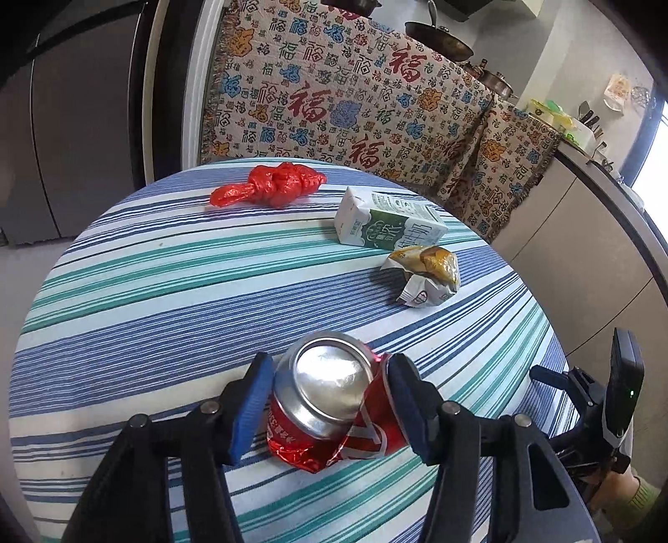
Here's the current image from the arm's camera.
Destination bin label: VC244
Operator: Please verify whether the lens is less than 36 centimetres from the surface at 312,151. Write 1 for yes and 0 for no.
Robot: 0
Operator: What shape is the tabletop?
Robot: Round.
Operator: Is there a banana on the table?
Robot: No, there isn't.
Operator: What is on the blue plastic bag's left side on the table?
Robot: The plastic bag is red, not blue; only the tablecloth is there.
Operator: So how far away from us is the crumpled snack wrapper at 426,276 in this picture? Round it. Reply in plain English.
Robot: In camera coordinates, the crumpled snack wrapper at 426,276 has a depth of 21 centimetres.
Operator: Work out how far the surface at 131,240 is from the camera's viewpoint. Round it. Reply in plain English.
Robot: The range from the camera to the surface at 131,240 is 17 centimetres.
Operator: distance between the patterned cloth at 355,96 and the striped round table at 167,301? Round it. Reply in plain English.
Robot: Measured point to point, the patterned cloth at 355,96 and the striped round table at 167,301 are 77 centimetres apart.
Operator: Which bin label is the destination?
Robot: VC244
